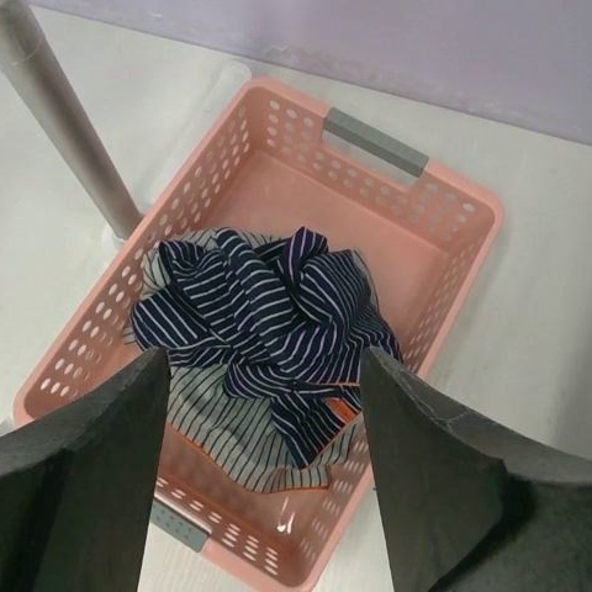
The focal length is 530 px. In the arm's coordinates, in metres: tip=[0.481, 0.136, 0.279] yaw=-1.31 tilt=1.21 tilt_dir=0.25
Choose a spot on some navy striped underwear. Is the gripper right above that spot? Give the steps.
Navy striped underwear: pixel (267, 302)
Going straight down, the gripper lands at: (255, 429)
Gap right in the picture ≈ 0.005 m
Gap up in the picture ≈ 0.058 m
Picture right, in the arm's axes = (cos(yaw), sin(yaw)) = (cos(-1.31), sin(-1.31)) = (0.258, -0.966)
Picture up, in the arm's axes = (-sin(yaw), cos(yaw)) = (0.966, 0.258)
Move = gap right × picture right + gap up × picture up = 0.005 × (0.258, -0.966) + 0.058 × (0.966, 0.258) = (0.057, 0.010) m
Goal = tip + move = (0.481, 0.136) + (0.057, 0.010) = (0.538, 0.146) m
Distance to move = √(0.057² + 0.010²) = 0.058 m
Lined up (within 0.02 m)? 0.058 ≥ 0.02, so no
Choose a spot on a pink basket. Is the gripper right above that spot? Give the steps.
Pink basket: pixel (439, 204)
Going straight down, the gripper lands at: (255, 429)
Gap right in the picture ≈ 0.136 m
Gap up in the picture ≈ 0.160 m
Picture right, in the arm's axes = (cos(yaw), sin(yaw)) = (cos(-1.31), sin(-1.31)) = (0.258, -0.966)
Picture up, in the arm's axes = (-sin(yaw), cos(yaw)) = (0.966, 0.258)
Move = gap right × picture right + gap up × picture up = 0.136 × (0.258, -0.966) + 0.160 × (0.966, 0.258) = (0.190, -0.090) m
Goal = tip + move = (0.481, 0.136) + (0.190, -0.090) = (0.671, 0.046) m
Distance to move = √(0.190² + (-0.090)²) = 0.210 m
Lined up (within 0.02 m)? 0.210 ≥ 0.02, so no
